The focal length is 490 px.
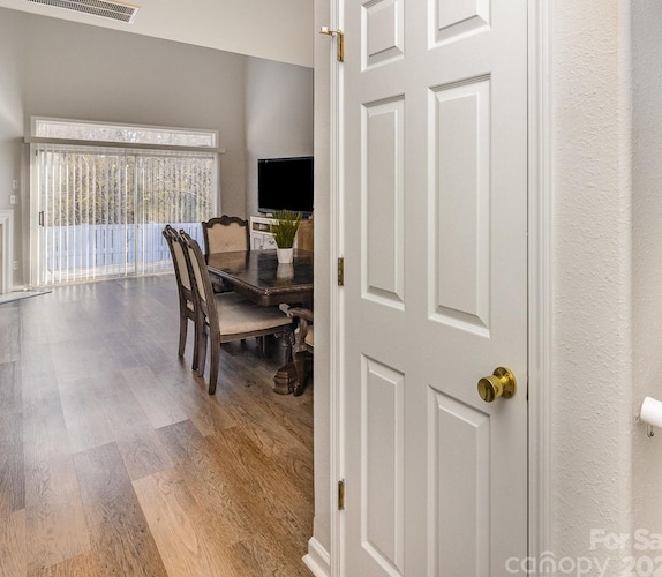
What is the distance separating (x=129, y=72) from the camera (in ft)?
25.0

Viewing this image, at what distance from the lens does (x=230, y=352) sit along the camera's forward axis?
415 cm

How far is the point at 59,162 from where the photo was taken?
281 inches

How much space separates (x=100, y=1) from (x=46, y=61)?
176 inches

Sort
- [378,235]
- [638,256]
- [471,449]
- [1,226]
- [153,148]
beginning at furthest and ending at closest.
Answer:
[153,148] > [1,226] > [378,235] > [471,449] > [638,256]

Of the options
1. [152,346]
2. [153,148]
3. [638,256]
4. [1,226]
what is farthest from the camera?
[153,148]

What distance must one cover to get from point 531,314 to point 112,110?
8.07 metres

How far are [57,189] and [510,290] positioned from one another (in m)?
7.71

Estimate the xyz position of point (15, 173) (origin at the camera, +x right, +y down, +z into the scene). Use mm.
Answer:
(-4364, -1593, 6845)

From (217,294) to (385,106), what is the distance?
9.89 ft

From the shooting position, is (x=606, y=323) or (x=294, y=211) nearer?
(x=606, y=323)

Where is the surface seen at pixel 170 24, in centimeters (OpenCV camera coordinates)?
(-127, -209, 385)

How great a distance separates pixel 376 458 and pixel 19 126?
7.48m

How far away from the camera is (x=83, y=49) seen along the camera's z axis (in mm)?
7188

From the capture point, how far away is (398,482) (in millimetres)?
1339

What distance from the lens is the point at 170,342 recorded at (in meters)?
4.47

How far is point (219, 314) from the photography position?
11.3 ft

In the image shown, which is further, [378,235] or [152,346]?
[152,346]

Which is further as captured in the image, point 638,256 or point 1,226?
point 1,226

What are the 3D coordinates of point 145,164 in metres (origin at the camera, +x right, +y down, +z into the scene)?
(-2.98, -2.00, 7.93)

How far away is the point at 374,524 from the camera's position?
1.44 metres

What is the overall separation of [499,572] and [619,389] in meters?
0.52

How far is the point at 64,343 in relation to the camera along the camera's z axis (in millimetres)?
4437
